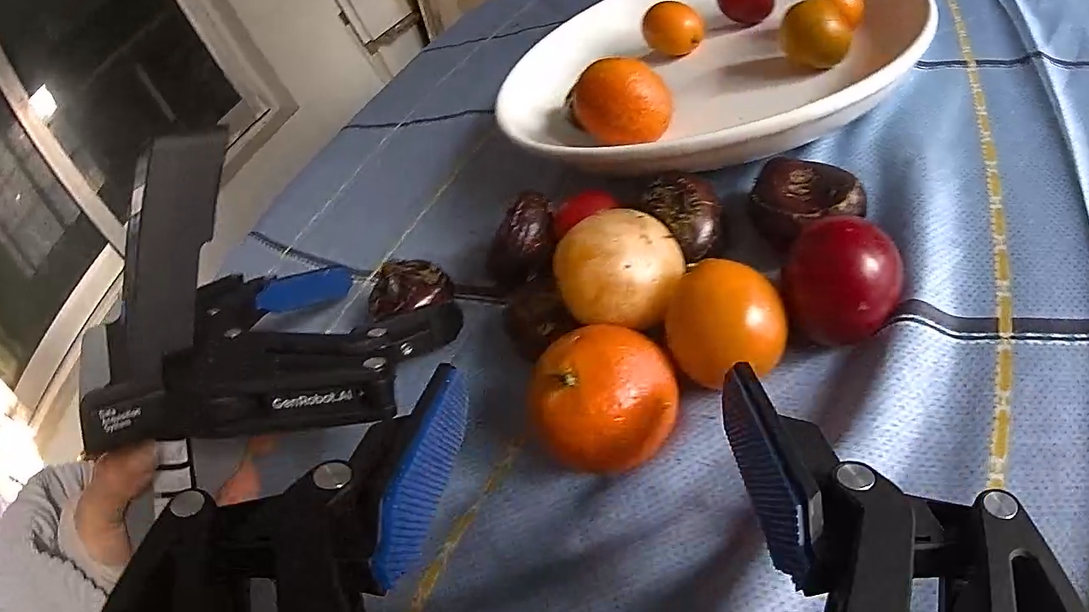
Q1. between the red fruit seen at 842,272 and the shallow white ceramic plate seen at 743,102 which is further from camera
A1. The shallow white ceramic plate.

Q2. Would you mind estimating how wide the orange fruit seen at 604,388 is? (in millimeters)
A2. 42 mm.

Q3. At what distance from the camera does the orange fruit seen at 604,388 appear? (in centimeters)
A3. 14 cm.

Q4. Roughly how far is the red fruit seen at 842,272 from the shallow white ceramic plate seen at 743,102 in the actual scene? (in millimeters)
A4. 144 mm.

